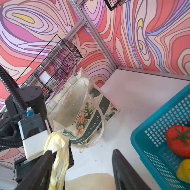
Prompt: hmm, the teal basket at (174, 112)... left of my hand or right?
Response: Looks like right.

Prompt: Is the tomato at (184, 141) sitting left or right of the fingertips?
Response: Easy: right.

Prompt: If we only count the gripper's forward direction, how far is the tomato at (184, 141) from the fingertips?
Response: 122 millimeters forward.

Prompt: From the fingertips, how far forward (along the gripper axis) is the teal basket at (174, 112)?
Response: Close to 188 millimeters.

